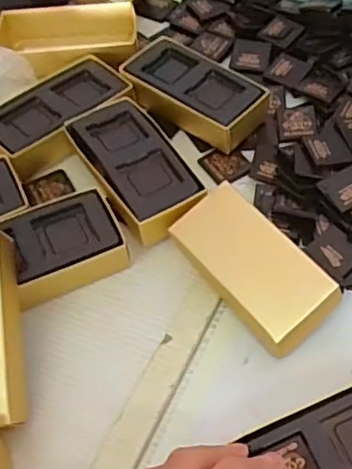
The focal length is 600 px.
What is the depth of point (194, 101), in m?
0.477
